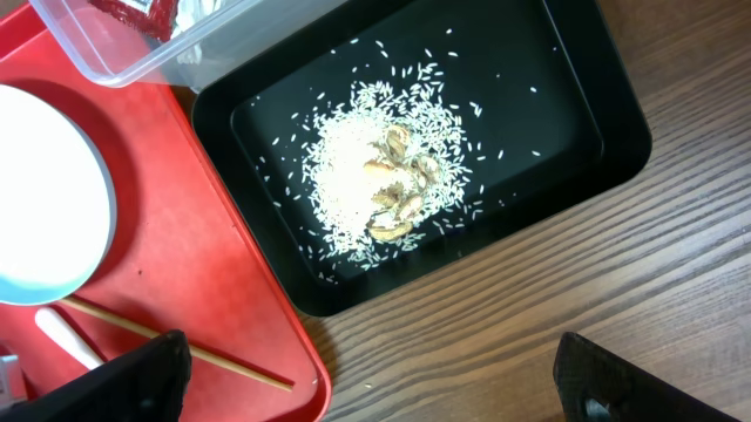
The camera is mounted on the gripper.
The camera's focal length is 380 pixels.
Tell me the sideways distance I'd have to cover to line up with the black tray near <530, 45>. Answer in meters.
Roughly 0.111 meters to the right.

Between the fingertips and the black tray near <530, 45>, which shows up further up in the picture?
In the picture, the black tray near <530, 45> appears further up.

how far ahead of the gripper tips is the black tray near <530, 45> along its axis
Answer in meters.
Estimated 0.222 meters.

